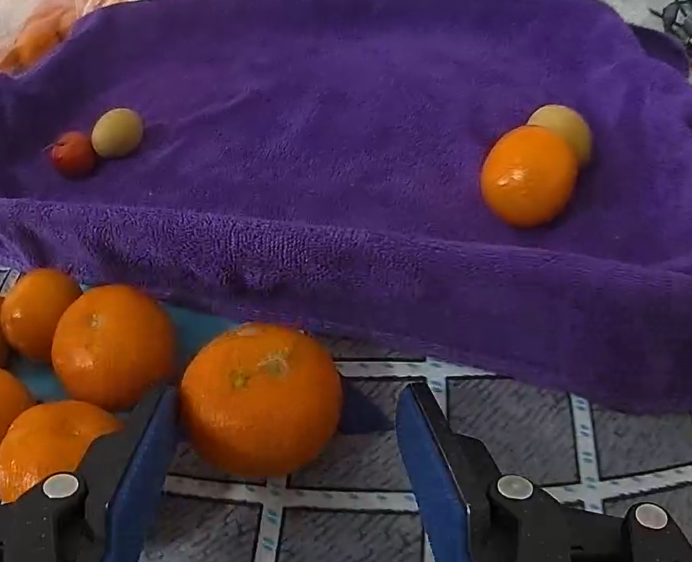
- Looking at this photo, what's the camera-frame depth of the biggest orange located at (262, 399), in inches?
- Around 4.2in.
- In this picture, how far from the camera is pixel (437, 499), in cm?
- Looks like 8.4cm.
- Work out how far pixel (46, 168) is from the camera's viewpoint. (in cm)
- Its depth is about 21.2cm.
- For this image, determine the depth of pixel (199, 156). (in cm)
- Around 20.0cm.
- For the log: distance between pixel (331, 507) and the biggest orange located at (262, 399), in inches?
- Just about 1.4in.
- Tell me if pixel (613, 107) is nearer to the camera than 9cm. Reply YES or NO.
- NO
